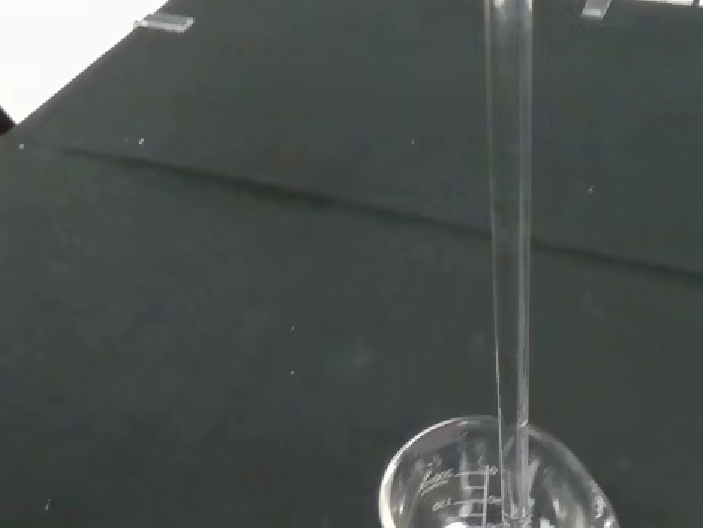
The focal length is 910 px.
| the spot at (347, 78) depth (from camera) | 69 centimetres |
| the spot at (186, 264) / the spot at (347, 78) distance | 23 centimetres |
| the spot at (388, 491) depth value | 30 centimetres |
